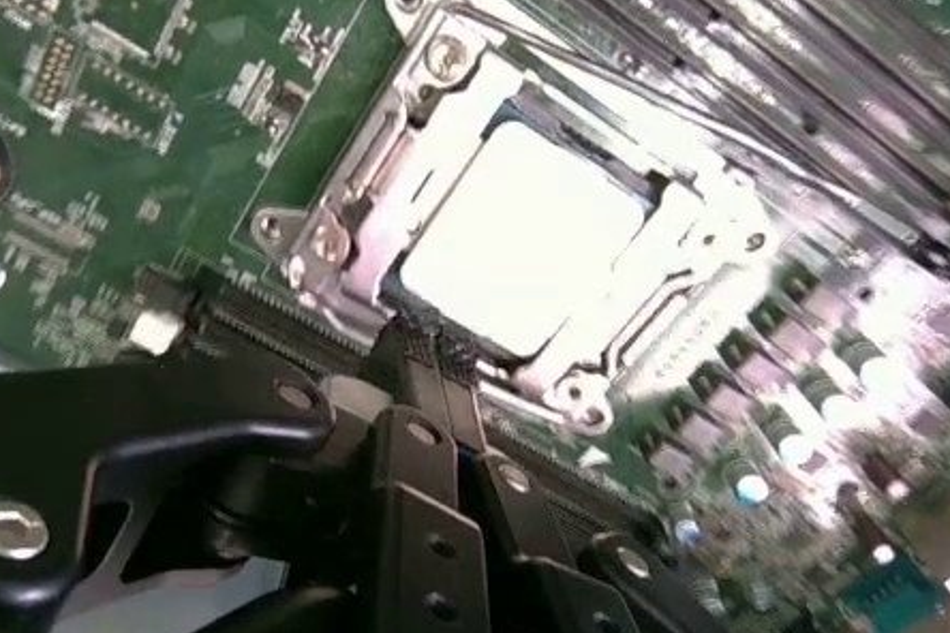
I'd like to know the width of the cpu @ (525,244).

4.2 cm

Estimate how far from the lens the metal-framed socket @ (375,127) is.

17.6 cm

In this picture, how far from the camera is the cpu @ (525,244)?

18.5 cm

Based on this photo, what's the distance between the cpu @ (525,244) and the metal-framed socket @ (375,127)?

4.1 cm

